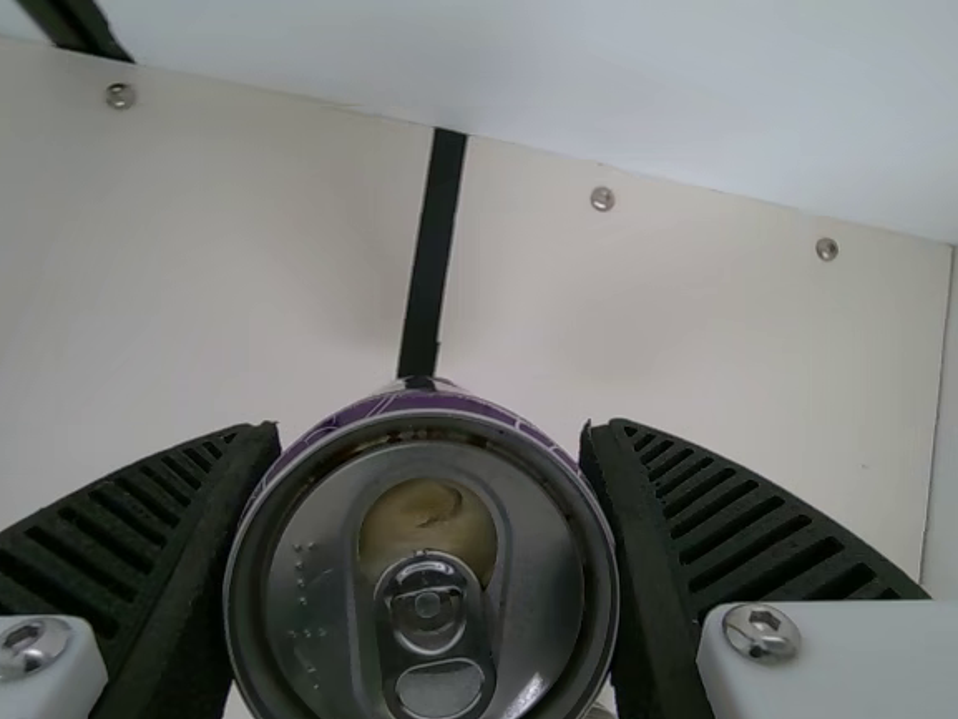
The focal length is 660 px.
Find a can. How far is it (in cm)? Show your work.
Pixel: (422, 606)
Edges: (240, 686), (598, 507)
Apparent size = √((598 - 240)² + (686 - 507)²) = 400 px
True size ≈ 5.4 cm
Distance from the camera = focal length × true size / apparent size = 660 × 5.4 / 400 = 8.9 cm
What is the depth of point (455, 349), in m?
0.345
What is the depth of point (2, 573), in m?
0.078
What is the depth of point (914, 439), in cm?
38.4
